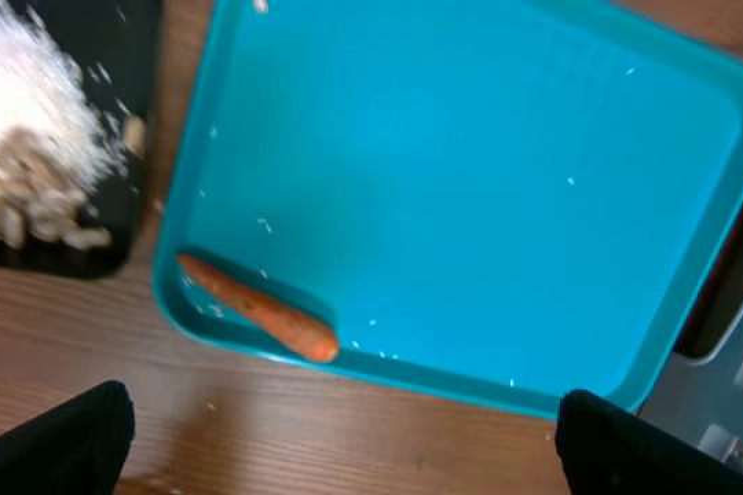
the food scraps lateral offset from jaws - Left 0.211 meters
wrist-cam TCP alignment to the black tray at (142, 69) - Left 0.126 meters, up 0.051 meters
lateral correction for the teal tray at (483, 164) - Right 0.100 meters
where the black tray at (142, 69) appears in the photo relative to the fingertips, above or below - Above
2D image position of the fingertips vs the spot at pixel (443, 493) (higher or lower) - Higher
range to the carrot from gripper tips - 0.217 meters
